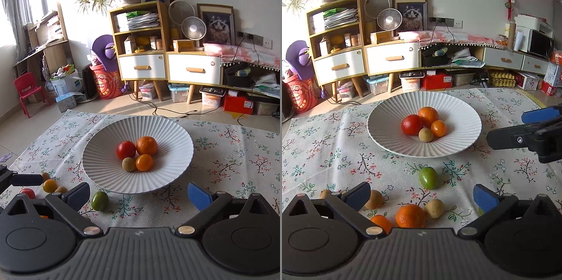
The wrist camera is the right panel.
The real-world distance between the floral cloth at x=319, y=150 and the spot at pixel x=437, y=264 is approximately 12.5 inches.
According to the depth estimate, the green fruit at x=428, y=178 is 8.5 inches from the camera.
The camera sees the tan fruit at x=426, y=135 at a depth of 10.8 inches.
